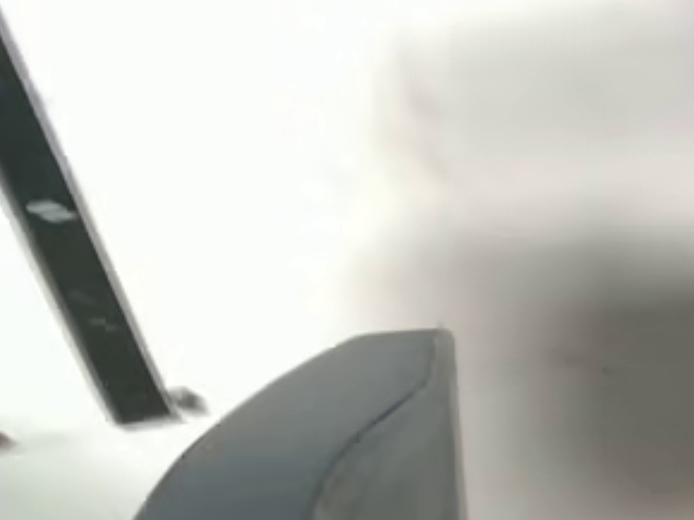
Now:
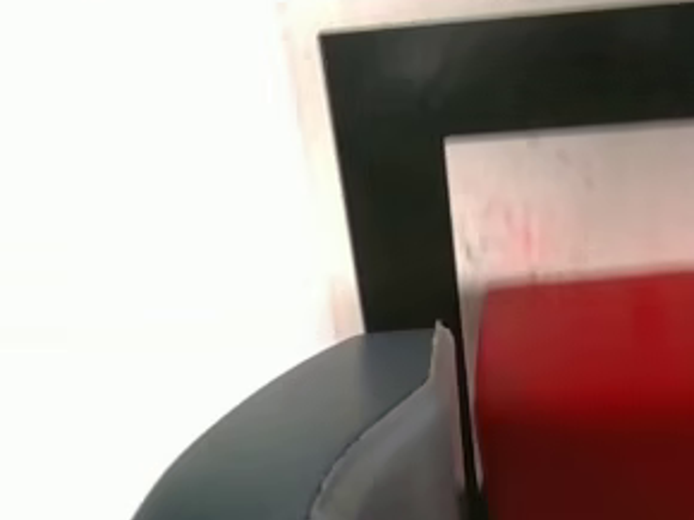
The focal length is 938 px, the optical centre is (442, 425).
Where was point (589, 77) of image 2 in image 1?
out of view
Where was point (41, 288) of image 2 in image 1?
[498, 114]
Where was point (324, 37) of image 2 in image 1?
out of view
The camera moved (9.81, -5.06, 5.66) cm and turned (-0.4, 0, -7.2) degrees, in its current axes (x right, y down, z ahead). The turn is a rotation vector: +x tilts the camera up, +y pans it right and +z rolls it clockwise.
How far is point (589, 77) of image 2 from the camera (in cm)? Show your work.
Match in image 1: out of view, so can't triangulate
Estimated depth ≈ 14.5 cm
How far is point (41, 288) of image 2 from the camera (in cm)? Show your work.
Match in image 1: (498, 114)
Lens distortion: small
Without the rotation = (498, 114) rotated by (0.4, 0, 7.2) degrees = (537, 116)
Parallax in x = 537 - 41 = 496 px
Pixels from centre = 537 - 442 = 95 px
Depth = (focal length * move right - pixels from centre * move ahead) / parallax = (938 * 9.81 - 95 * 5.66) / 496 = (9201.78 - 537.7) / 496 = 8664.08 / 496 = 17.5 cm
